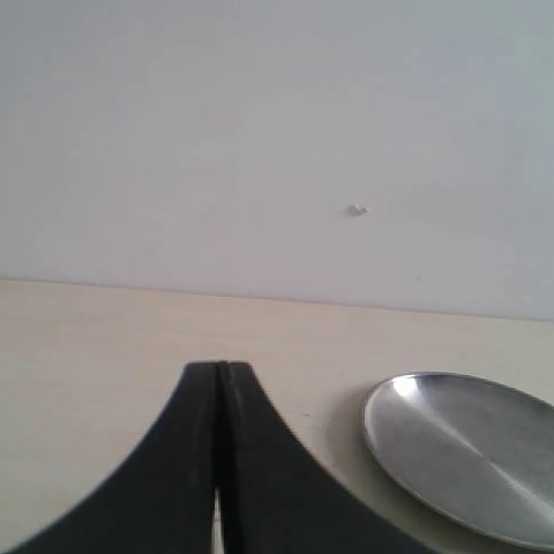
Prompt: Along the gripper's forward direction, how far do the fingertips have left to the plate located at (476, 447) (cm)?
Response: 28.4 cm

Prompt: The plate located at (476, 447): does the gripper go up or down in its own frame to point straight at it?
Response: down

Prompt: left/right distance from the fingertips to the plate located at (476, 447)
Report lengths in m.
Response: right 0.212 m

